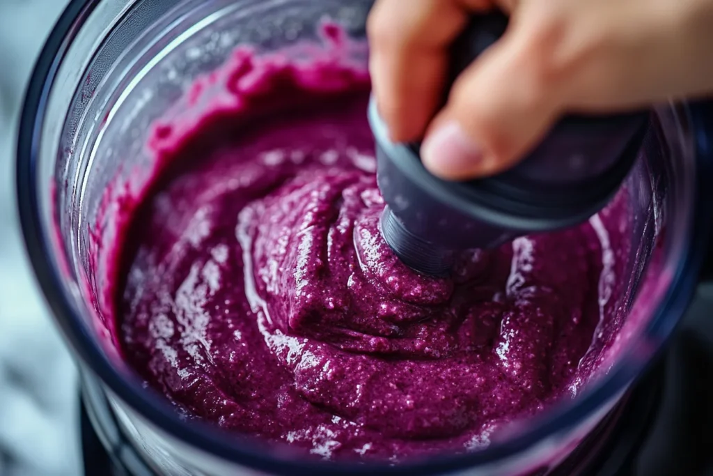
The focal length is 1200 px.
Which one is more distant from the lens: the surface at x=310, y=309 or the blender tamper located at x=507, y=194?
the surface at x=310, y=309

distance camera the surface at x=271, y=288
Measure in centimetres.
39.6 centimetres

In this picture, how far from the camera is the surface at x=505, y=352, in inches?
14.6 inches

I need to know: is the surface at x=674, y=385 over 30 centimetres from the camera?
yes

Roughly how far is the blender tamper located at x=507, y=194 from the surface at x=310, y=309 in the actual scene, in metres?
0.109 metres

